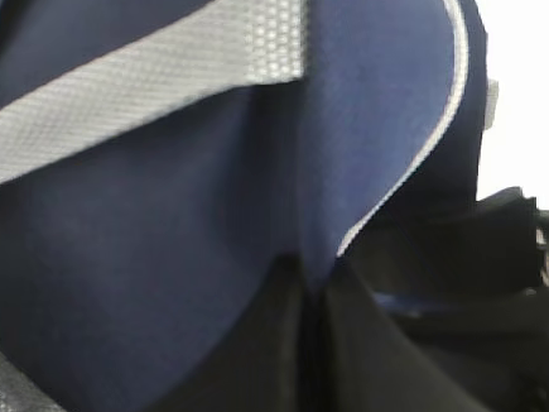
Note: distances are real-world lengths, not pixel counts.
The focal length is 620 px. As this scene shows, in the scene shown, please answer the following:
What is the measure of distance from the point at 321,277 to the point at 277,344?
0.02m

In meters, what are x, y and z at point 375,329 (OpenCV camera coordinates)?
(0.015, 0.018, 0.090)

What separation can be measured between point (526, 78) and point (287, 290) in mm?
460

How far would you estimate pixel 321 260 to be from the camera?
4.46 inches

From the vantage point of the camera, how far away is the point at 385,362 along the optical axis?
0.267 feet

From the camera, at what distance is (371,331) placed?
89 millimetres

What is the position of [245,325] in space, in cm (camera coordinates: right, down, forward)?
(-0.4, 1.7, 9.1)

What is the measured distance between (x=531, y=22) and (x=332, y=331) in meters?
0.48

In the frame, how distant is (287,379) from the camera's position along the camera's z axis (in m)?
0.08

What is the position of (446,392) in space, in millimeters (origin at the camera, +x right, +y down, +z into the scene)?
(20, 22, 74)

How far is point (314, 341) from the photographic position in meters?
0.11

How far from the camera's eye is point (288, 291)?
3.98 inches

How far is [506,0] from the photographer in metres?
0.48

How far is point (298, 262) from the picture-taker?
0.11m

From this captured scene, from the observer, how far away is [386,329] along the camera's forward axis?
9.1 cm
